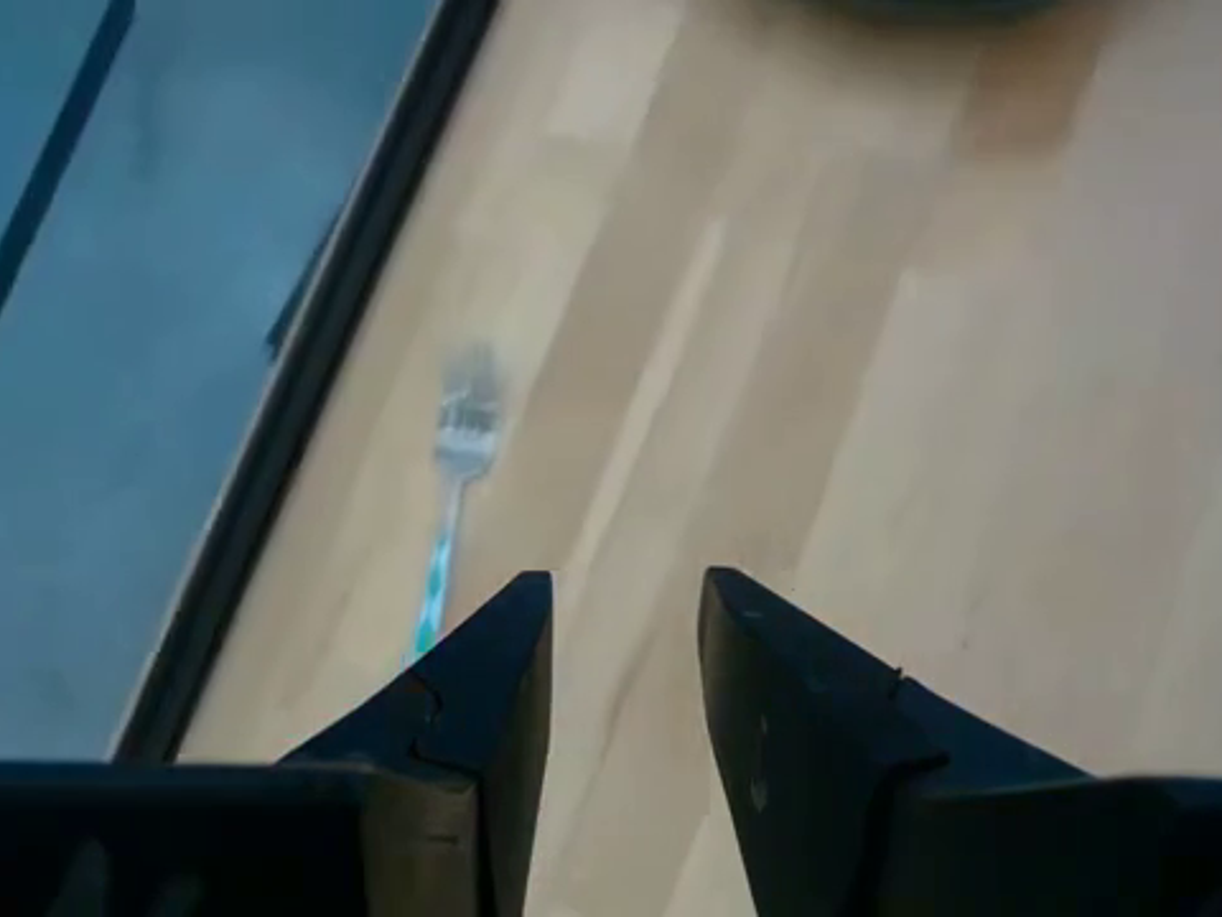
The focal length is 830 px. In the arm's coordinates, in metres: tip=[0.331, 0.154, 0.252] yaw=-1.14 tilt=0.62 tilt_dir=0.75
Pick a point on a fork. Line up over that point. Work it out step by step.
Fork: at (459, 472)
Spot straight below the gripper: (714, 647)
Offset right in the picture ~ -0.115 m
Offset up in the picture ~ 0.083 m
Picture right, in the arm's axes = (cos(yaw), sin(yaw)) = (cos(-1.14), sin(-1.14)) = (0.418, -0.909)
Picture up, in the arm's axes = (-sin(yaw), cos(yaw)) = (0.909, 0.418)
Move = offset right * picture right + offset up * picture up = -0.115 * (0.418, -0.909) + 0.083 * (0.909, 0.418) = (0.027, 0.139) m
Target = tip + move = (0.331, 0.154) + (0.027, 0.139) = (0.358, 0.293) m
Distance to move = sqrt(0.027**2 + 0.139**2) = 0.142 m
Lined up before moving (within 0.02 m)? 0.142 >= 0.02, so no
